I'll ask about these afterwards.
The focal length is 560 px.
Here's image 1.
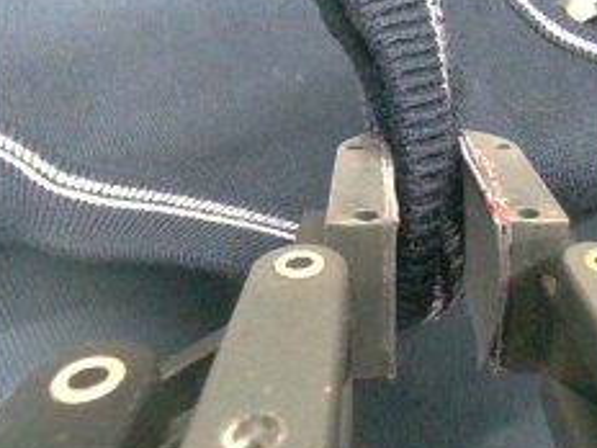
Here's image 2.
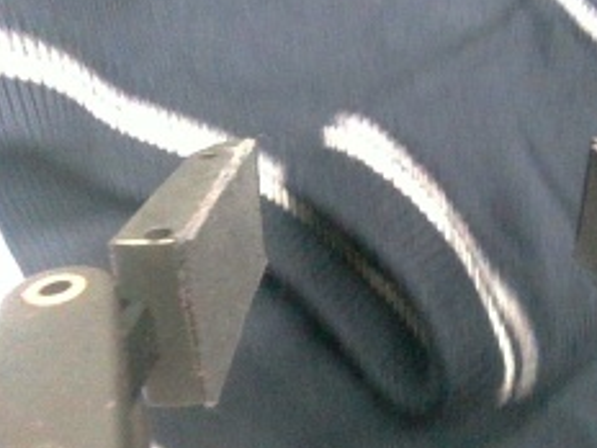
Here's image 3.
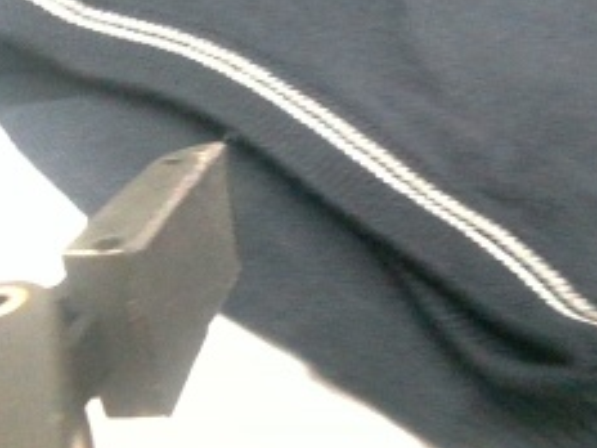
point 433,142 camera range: 15.0 cm.
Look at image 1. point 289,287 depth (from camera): 7.4 cm.
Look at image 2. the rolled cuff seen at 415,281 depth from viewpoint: 12.2 cm.
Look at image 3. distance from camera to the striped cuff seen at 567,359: 11.1 cm.
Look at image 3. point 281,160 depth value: 14.5 cm.
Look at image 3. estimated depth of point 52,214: 14.7 cm.
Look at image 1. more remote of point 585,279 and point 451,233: Point 451,233.
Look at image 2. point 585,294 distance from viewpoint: 12.4 cm.
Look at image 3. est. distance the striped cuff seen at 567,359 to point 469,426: 2.5 cm.
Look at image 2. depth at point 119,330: 7.0 cm.
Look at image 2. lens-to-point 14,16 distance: 13.5 cm.
